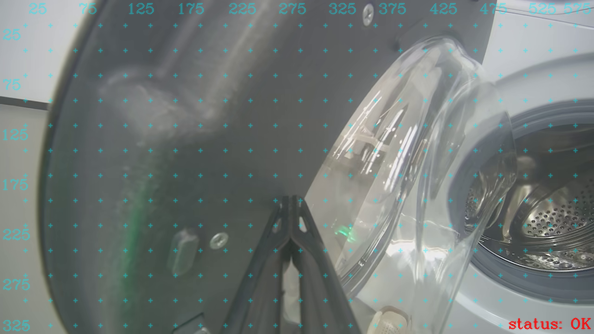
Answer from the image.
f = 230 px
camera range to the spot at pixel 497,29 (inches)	12.0
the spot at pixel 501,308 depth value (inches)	15.5
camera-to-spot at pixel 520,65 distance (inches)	11.8
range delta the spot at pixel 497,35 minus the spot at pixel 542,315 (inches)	-2.0
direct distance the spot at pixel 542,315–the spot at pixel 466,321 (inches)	4.8
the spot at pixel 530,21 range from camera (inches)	11.2
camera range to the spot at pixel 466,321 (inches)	16.7
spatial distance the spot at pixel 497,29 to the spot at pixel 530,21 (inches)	1.5
